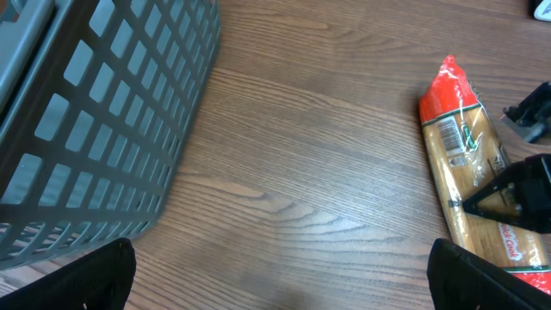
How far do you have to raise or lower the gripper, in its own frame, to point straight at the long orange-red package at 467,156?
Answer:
Down 0.069 m
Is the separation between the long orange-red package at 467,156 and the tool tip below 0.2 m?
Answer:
No
